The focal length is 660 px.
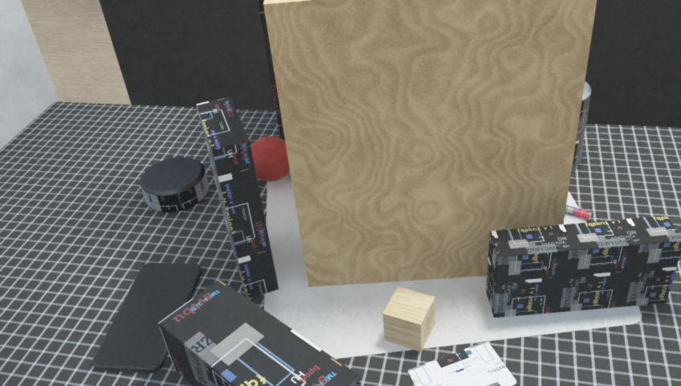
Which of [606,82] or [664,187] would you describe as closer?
[664,187]

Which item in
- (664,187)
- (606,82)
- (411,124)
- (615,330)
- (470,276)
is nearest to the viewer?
(411,124)

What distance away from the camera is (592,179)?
841 millimetres

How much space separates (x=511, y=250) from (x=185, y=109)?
25.35 inches

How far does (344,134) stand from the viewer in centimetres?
61.3

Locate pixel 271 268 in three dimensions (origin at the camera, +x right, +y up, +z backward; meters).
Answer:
(-0.073, -0.081, -0.710)

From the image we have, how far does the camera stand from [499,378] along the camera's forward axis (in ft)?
2.010

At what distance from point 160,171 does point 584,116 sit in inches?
21.38

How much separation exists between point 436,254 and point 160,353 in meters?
0.299

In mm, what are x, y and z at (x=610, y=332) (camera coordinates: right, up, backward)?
(262, -135, -645)

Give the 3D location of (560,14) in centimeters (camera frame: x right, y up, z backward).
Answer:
(18.1, 14.6, -54.4)

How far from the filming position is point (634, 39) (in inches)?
43.16

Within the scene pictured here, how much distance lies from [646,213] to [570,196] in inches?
3.44

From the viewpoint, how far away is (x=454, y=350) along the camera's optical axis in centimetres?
64.4

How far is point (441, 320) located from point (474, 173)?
155mm

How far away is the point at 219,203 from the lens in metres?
0.867

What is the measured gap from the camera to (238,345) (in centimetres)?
58.3

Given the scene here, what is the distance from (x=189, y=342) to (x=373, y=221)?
0.703ft

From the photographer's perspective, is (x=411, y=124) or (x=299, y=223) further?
(x=299, y=223)

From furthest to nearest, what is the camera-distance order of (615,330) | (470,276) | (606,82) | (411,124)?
1. (606,82)
2. (470,276)
3. (615,330)
4. (411,124)

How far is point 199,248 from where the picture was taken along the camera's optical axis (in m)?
0.798

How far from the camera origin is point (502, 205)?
0.662 meters

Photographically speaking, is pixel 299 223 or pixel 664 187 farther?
pixel 664 187
